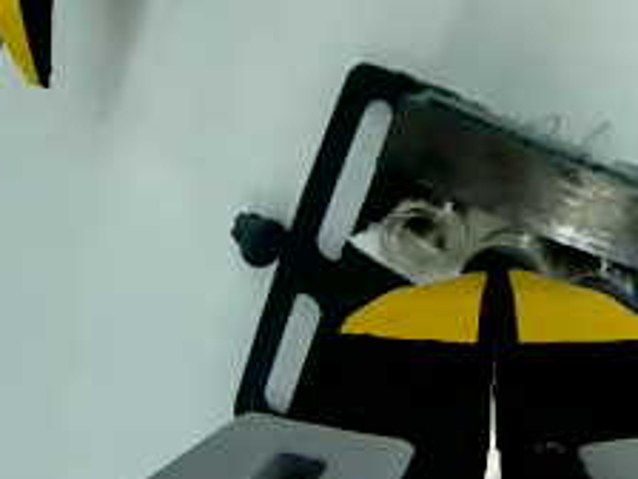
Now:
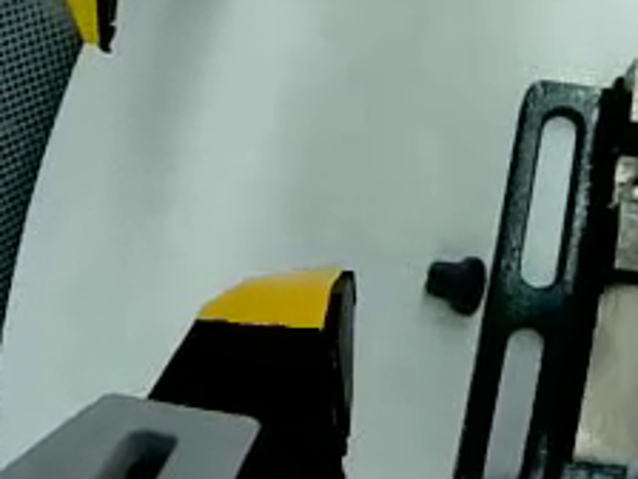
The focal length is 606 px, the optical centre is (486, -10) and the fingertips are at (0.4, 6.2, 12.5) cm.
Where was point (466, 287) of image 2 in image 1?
[259, 244]
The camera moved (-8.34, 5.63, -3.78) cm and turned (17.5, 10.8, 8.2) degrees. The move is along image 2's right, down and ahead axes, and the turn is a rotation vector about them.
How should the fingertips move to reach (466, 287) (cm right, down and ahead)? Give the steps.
Match in image 1: (259, 244)
Lens distortion: too large to triangulate
Depth ≈ 16.9 cm
Right of the camera ≈ -0.6 cm
Down from the camera ≈ 9.0 cm
From the fingertips = (right, down, depth) − fingertips = (-0.6, 9.0, 16.9) − (0.4, 6.2, 12.5) = (-1.0, 2.8, 4.4) cm
Between the fingers? no
